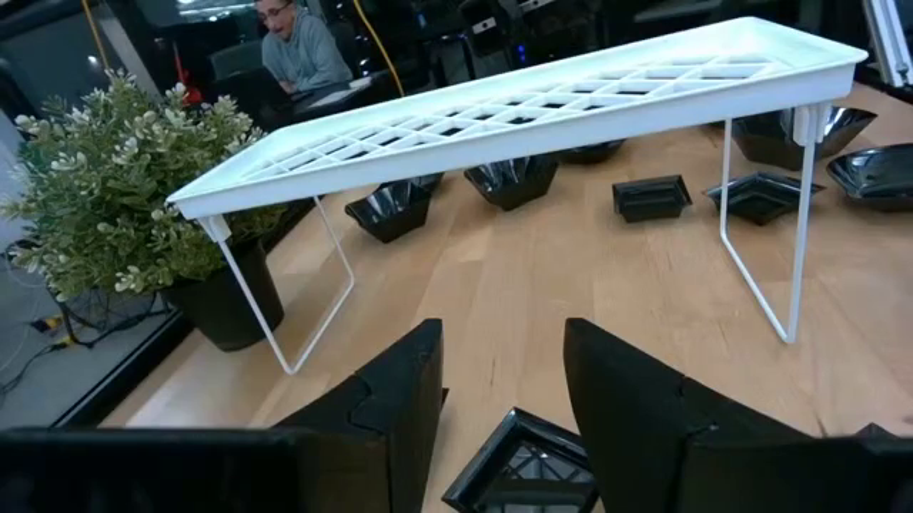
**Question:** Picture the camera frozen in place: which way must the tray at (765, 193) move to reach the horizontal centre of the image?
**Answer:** Left

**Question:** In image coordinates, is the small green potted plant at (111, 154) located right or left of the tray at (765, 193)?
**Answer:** Left

